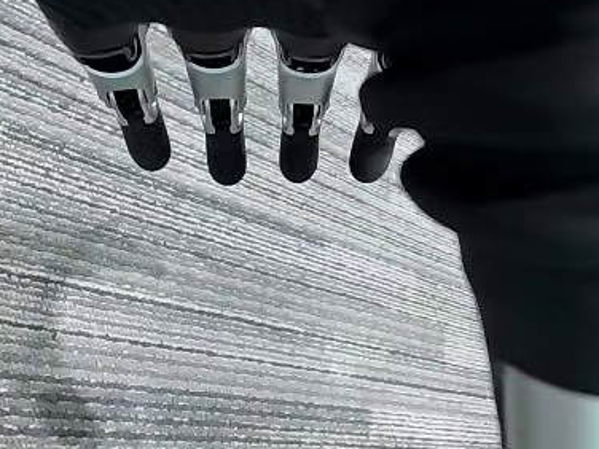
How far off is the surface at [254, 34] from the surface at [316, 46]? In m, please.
0.362

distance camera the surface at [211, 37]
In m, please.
0.130

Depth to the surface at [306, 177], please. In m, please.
0.201

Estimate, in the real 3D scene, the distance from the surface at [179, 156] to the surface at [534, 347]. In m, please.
0.350

